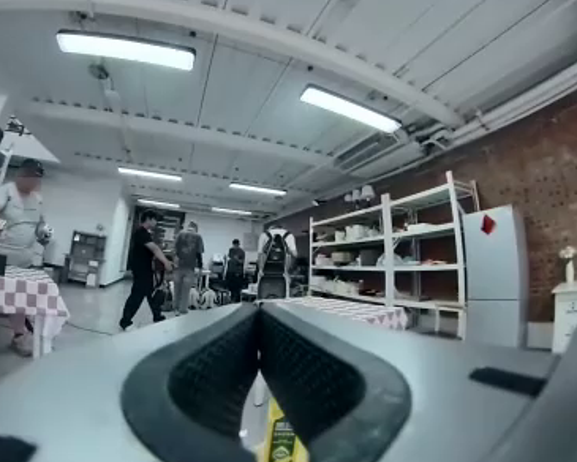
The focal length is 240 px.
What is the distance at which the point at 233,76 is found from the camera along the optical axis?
209.5 centimetres

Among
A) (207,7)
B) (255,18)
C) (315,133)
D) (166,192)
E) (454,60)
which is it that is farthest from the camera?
(166,192)

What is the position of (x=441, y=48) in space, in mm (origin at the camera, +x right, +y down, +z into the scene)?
(1516, -1611, 1657)

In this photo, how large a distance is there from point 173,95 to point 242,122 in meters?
1.021

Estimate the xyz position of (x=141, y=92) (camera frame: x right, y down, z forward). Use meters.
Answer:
(-1.743, -1.614, 2.181)

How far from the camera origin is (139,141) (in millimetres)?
3302

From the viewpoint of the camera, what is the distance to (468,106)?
2.512 meters

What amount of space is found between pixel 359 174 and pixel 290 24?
3.080 m

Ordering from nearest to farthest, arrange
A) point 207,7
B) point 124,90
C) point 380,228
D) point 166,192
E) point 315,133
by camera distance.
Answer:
point 207,7 < point 124,90 < point 315,133 < point 380,228 < point 166,192

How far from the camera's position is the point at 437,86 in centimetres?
219.1

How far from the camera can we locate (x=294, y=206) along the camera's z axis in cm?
592.1

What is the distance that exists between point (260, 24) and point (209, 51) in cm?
60.3

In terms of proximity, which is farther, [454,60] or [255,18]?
[454,60]

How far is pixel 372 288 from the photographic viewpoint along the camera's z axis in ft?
13.404

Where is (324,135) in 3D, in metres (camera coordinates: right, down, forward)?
(0.583, -1.436, 3.428)

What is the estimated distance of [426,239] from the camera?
10.724 feet

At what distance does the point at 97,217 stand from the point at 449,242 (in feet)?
20.920

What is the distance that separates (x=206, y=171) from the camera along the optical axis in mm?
4723

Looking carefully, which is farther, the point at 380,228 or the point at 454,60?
the point at 380,228

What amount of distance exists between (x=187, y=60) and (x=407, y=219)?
141.07 inches

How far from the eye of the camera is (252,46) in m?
1.715

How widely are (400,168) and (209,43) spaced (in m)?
3.367

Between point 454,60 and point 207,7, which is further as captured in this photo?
point 454,60
